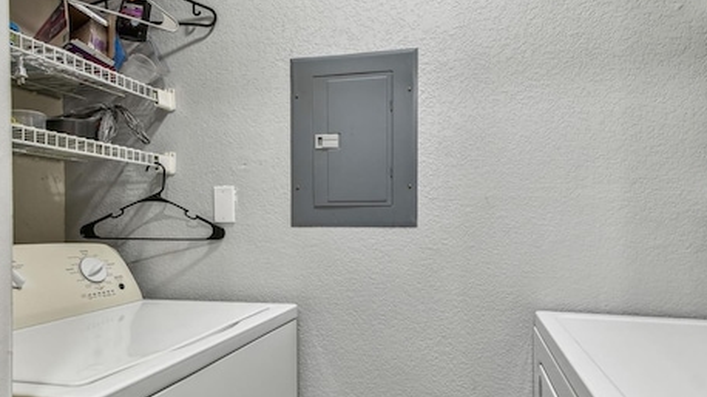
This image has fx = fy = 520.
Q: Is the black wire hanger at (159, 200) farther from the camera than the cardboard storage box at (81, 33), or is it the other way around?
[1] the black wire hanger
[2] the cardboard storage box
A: [1] the black wire hanger
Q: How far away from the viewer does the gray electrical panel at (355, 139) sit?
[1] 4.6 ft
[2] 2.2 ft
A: [1] 4.6 ft
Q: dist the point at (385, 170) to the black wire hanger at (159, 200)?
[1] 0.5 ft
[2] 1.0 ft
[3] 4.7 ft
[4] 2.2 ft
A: [4] 2.2 ft
